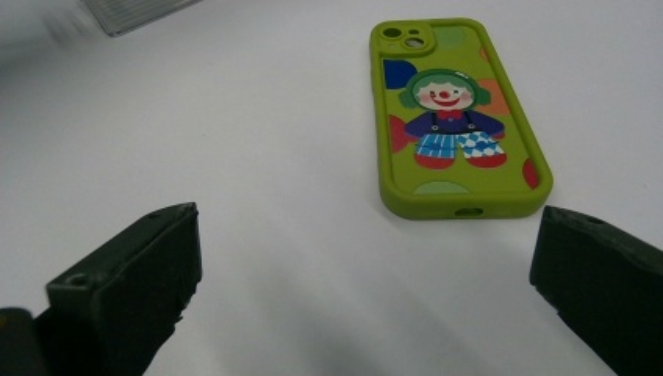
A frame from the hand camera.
Can you tell how far the surface at x=108, y=39 is from the camera? Answer: approximately 0.276 meters
Quick sanity check: the surface at x=524, y=206 more than 0.1 meters out from the camera? (yes/no) Answer: yes
the depth at the surface at x=582, y=115? Answer: approximately 0.180 meters
The surface at x=582, y=115 is how far from the surface at x=108, y=39? Answer: approximately 0.342 meters
Of the two, the surface at x=169, y=295 and the surface at x=204, y=206, which one is farther back? Answer: the surface at x=204, y=206
